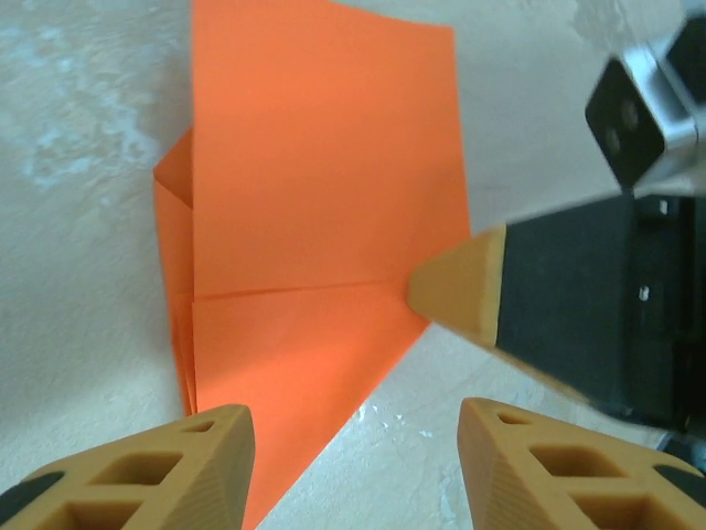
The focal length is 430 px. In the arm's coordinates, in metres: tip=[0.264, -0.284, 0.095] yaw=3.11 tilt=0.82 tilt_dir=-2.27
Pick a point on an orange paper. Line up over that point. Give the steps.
Orange paper: pixel (322, 184)
Going straight down, the gripper lands at: (256, 389)
Gap right in the picture ≈ 0.016 m
Gap up in the picture ≈ 0.068 m
Picture right, in the arm's axes = (cos(yaw), sin(yaw)) = (cos(3.11), sin(3.11)) = (-1.000, 0.032)
Picture up, in the arm's axes = (-sin(yaw), cos(yaw)) = (-0.032, -1.000)
Move = gap right * picture right + gap up * picture up = 0.016 * (-1.000, 0.032) + 0.068 * (-0.032, -1.000) = (-0.018, -0.067) m
Target = tip + move = (0.264, -0.284) + (-0.018, -0.067) = (0.246, -0.351) m
Length of the move = sqrt((-0.018)^2 + (-0.067)^2) = 0.069 m
Lined up before moving (within 0.02 m)? 0.069 >= 0.02, so no
